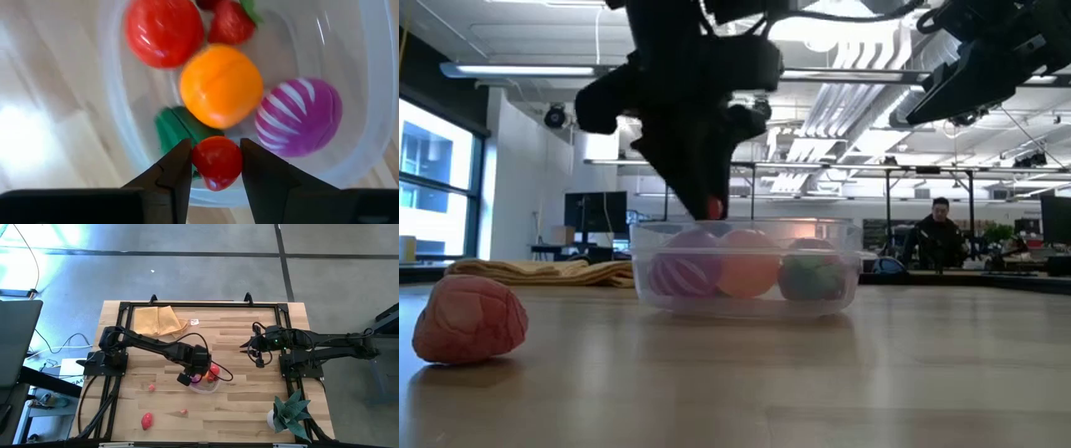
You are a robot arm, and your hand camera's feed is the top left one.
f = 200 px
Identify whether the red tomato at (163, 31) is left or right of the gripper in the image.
Left.
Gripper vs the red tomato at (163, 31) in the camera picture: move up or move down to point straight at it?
Up.
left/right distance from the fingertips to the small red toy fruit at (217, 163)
Left 0.3 centimetres.
